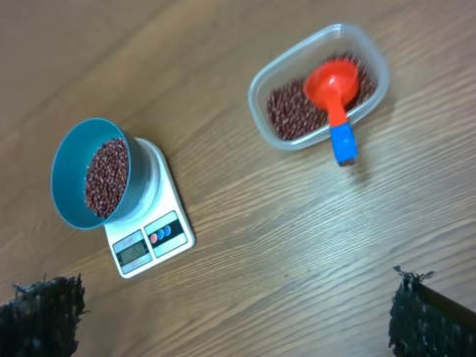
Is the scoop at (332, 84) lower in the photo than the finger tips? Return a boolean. false
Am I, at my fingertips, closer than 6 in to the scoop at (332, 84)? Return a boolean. false
